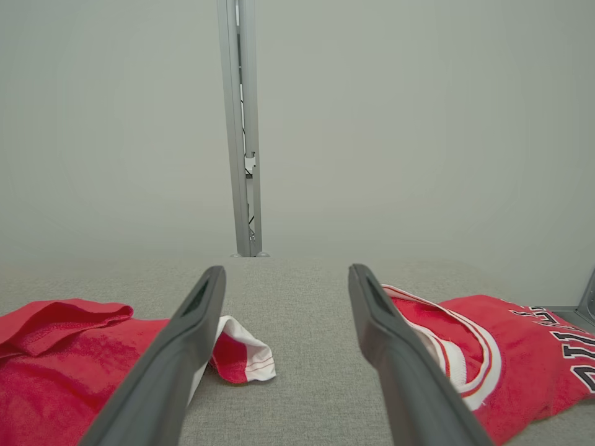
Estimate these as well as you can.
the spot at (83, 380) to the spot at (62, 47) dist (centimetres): 78.9
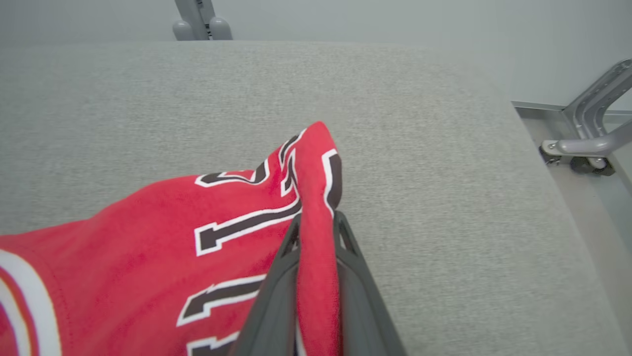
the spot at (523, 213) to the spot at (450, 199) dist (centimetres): 5.2
